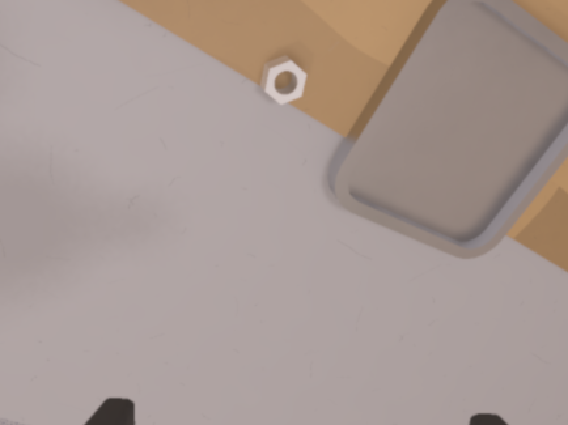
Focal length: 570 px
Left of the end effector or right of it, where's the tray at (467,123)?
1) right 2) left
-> 1
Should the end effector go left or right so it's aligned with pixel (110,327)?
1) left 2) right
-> 1
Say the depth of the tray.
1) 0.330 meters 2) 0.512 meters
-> 1
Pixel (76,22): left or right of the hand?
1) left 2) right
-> 1
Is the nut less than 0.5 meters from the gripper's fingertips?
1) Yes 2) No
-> 1
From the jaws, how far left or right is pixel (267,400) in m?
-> left 0.008 meters
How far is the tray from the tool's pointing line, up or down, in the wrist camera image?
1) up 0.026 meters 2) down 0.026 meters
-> 1
